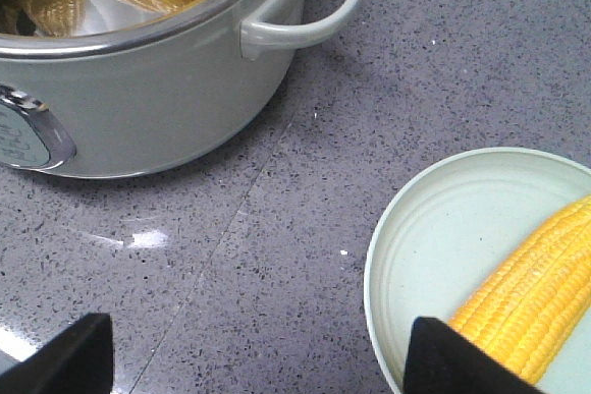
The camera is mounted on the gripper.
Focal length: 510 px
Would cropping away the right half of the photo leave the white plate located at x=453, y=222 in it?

No.

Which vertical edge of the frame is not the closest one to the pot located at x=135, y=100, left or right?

Right.

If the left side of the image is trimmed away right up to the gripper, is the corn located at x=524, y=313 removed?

No.

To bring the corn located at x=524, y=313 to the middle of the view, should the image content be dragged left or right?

Left.

